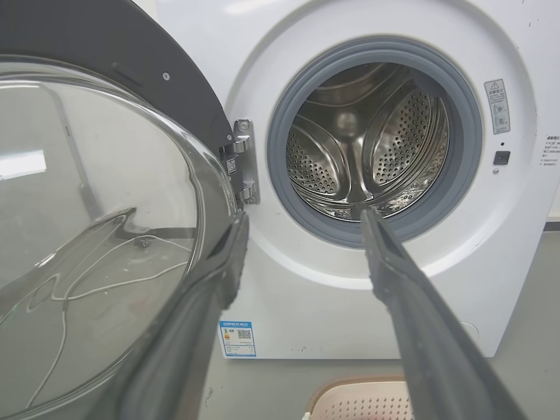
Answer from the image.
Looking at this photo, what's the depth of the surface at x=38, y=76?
22.6 cm
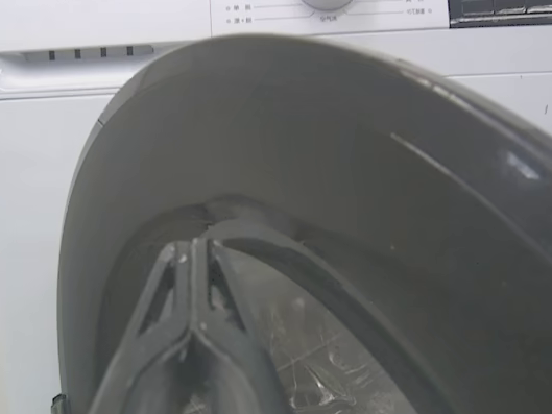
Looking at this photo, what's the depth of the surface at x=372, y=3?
45.1 cm
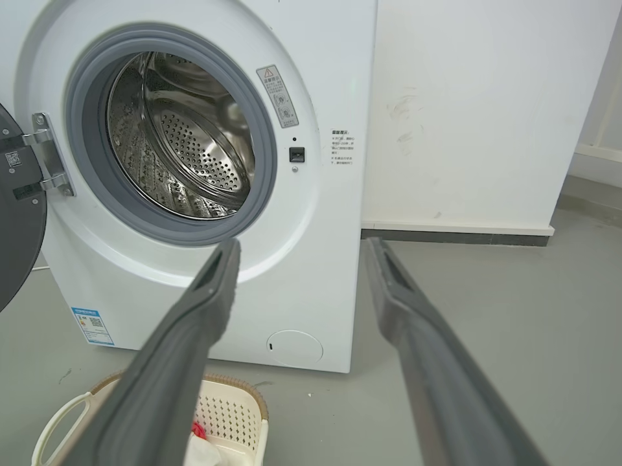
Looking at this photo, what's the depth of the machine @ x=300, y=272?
54.8 cm
